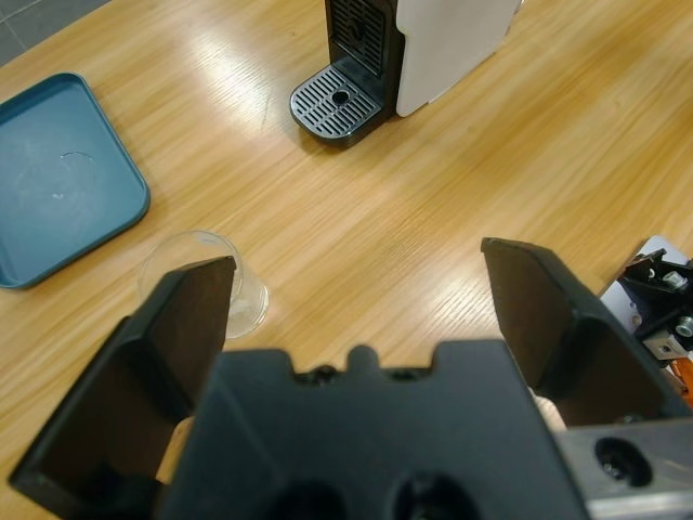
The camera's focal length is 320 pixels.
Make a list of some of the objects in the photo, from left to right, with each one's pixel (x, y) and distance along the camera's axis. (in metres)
blue tray: [68, 184]; 0.334 m
black and white coffee machine: [389, 57]; 0.287 m

